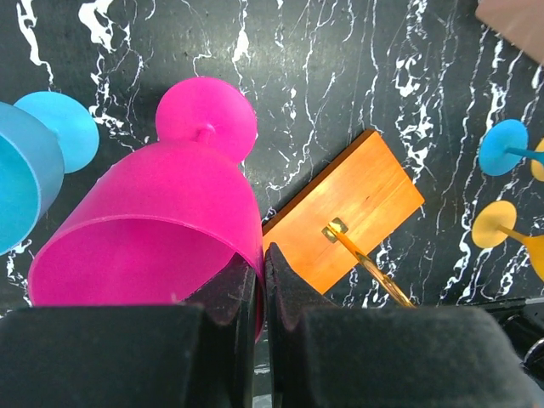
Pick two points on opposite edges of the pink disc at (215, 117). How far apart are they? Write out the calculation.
True size: about 7.1 cm
Edge pixels: (160, 101), (256, 129)
Size in pixels = sqrt((256 - 160)^2 + (129 - 101)^2) = 100 px
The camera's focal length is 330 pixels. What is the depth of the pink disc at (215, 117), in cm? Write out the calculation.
Depth = focal length * true size / size in pixels = 330 * 7.1 / 100 = 23.4 cm
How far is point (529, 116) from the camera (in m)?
0.42
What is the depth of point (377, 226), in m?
0.40
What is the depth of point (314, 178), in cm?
38.1
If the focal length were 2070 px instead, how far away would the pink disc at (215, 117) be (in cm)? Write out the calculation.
Depth = focal length * true size / size in pixels = 2070 * 7.1 / 100 = 147.0 cm
